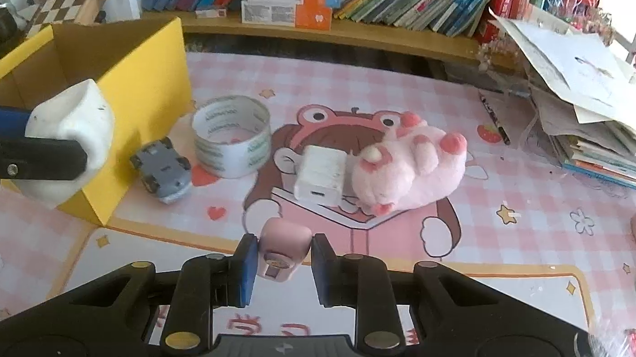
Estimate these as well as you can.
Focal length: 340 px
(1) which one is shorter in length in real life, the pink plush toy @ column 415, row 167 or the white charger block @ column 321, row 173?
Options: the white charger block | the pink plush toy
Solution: the white charger block
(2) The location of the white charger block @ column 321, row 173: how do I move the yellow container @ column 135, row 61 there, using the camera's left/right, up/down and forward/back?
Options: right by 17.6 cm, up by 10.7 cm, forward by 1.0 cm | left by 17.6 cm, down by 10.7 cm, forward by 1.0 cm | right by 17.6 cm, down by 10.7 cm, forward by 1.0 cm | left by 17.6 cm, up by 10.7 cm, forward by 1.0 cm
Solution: right by 17.6 cm, down by 10.7 cm, forward by 1.0 cm
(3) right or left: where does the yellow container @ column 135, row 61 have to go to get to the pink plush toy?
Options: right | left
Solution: right
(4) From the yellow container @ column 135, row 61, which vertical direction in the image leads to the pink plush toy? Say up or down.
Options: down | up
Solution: down
